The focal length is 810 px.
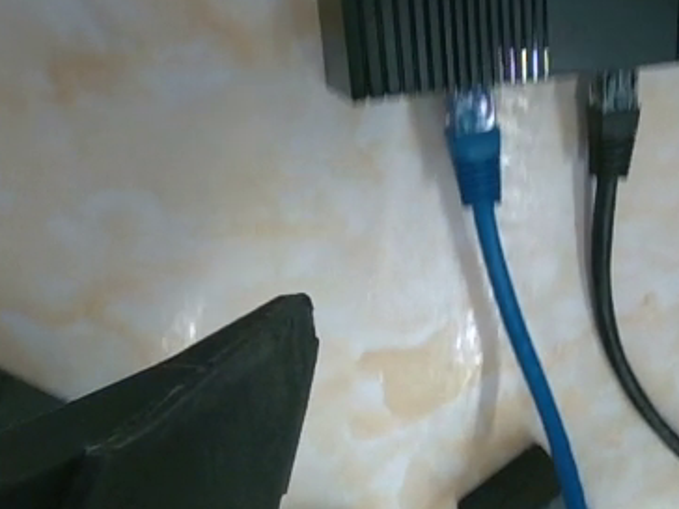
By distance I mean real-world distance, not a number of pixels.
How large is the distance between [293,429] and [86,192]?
96 millimetres

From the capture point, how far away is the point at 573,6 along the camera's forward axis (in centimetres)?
18.9

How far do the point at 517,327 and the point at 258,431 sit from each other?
119 mm

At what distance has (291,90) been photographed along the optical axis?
21.1 cm

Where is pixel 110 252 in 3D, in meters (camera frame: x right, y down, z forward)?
(-0.055, -0.001, 0.217)

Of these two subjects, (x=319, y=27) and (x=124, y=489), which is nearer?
(x=124, y=489)

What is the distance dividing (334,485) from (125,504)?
17.3 centimetres

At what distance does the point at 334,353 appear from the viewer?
23.9 cm

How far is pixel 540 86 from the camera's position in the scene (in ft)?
0.732

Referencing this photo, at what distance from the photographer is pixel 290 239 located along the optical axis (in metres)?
0.224

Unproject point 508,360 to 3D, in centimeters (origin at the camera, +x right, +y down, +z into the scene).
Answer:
(5.4, 3.4, 25.3)

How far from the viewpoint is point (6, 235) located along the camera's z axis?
211 mm

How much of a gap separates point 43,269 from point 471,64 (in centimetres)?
11.5

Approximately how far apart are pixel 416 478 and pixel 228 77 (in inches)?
5.37

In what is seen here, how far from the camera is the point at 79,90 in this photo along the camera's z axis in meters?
0.202

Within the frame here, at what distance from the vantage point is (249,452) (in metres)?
0.123

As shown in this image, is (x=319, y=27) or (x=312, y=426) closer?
(x=319, y=27)

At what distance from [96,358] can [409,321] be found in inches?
3.26

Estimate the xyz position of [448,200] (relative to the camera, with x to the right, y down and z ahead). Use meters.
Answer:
(0.031, -0.015, 0.229)

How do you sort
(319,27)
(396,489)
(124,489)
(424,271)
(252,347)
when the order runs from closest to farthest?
1. (124,489)
2. (252,347)
3. (319,27)
4. (424,271)
5. (396,489)

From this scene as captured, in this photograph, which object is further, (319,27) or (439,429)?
(439,429)

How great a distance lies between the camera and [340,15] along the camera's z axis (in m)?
0.182

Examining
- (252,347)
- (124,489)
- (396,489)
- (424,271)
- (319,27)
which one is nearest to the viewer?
(124,489)
